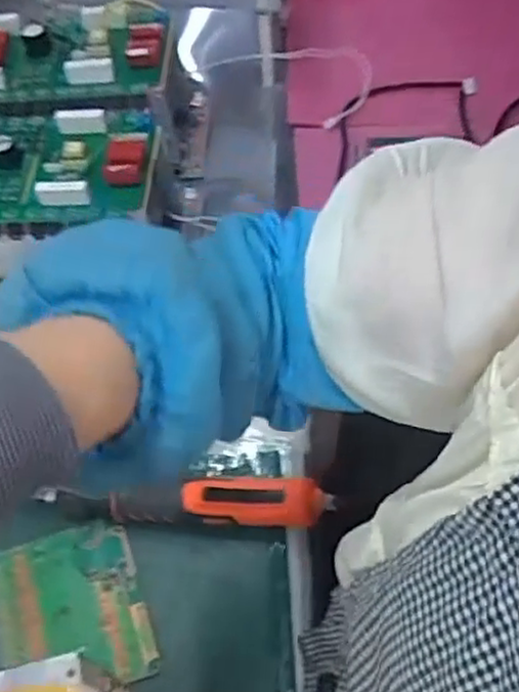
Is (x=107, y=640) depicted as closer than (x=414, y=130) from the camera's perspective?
Yes

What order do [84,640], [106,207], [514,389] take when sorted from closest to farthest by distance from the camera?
[514,389] → [84,640] → [106,207]

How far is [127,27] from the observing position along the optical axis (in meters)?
0.82

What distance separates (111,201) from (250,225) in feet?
1.16

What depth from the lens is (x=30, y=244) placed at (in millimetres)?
712

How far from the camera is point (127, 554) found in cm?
61.4

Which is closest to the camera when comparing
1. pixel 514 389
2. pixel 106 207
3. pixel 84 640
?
pixel 514 389

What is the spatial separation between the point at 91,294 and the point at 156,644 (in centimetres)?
40.2

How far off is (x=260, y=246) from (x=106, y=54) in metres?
0.53

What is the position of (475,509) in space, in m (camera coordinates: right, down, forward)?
(0.078, 0.059, 0.264)

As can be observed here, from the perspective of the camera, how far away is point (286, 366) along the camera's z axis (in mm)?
362

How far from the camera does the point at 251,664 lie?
0.62 m

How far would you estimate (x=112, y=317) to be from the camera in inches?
10.86

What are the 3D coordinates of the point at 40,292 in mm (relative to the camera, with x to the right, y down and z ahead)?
(-88, -21, 291)

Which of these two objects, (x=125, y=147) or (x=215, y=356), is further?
(x=125, y=147)

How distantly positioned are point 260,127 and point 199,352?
2.515 feet

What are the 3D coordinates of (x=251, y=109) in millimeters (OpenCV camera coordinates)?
(-11, -306, 963)

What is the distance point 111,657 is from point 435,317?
0.43m

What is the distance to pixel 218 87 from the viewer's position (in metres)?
0.92

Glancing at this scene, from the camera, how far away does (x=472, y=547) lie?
0.27 m

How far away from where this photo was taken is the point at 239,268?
1.112 feet

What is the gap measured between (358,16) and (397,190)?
84.5 centimetres
